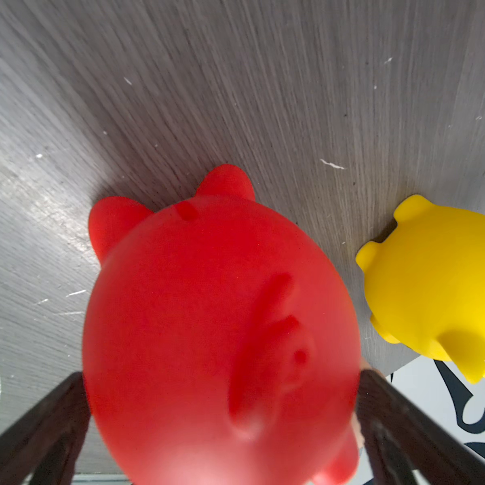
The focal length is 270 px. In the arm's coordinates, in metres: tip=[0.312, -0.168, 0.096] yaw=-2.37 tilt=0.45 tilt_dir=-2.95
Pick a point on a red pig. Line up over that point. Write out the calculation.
Red pig: pixel (222, 349)
Going straight down, the gripper lands at: (162, 234)
Offset right in the picture ≈ 0.000 m
Offset up in the picture ≈ 0.033 m (measured parallel to the ground, though from here the point appears below the landing spot)
Picture right, in the arm's axes = (cos(yaw), sin(yaw)) = (cos(-2.37), sin(-2.37)) = (-0.717, -0.697)
Picture up, in the arm's axes = (-sin(yaw), cos(yaw)) = (0.697, -0.717)
Move = offset right × picture right + offset up × picture up = 0.000 × (-0.717, -0.697) + 0.033 × (0.697, -0.717) = (0.023, -0.024) m
Goal = tip + move = (0.312, -0.168) + (0.023, -0.024) = (0.335, -0.192) m
Distance to move = √(0.023² + (-0.024)²) = 0.033 m
Already lined up (within 0.02 m)? 0.033 ≥ 0.02, so no
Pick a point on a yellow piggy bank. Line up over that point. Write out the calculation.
Yellow piggy bank: pixel (456, 281)
Going straight down, the gripper lands at: (162, 234)
Offset right in the picture ≈ 0.175 m
Offset up in the picture ≈ -0.040 m
Picture right, in the arm's axes = (cos(yaw), sin(yaw)) = (cos(-2.37), sin(-2.37)) = (-0.717, -0.697)
Picture up, in the arm's axes = (-sin(yaw), cos(yaw)) = (0.697, -0.717)
Move = offset right × picture right + offset up × picture up = 0.175 × (-0.717, -0.697) + (-0.040) × (0.697, -0.717) = (-0.153, -0.093) m
Goal = tip + move = (0.312, -0.168) + (-0.153, -0.093) = (0.159, -0.261) m
Distance to move = √((-0.153)² + (-0.093)²) = 0.179 m
Already lined up (within 0.02 m)? 0.179 ≥ 0.02, so no
